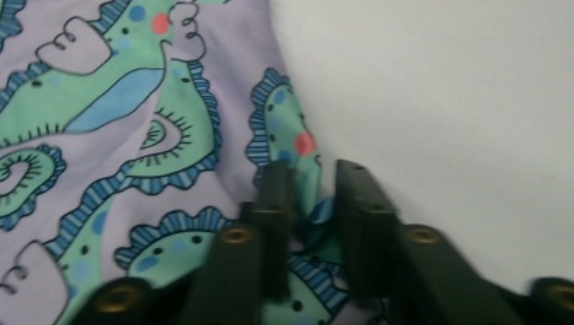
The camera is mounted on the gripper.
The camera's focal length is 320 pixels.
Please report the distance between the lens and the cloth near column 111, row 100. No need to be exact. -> 4in.
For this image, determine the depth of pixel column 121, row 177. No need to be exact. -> 4in.
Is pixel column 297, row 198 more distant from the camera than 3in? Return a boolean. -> True
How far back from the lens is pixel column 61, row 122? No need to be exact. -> 4in.
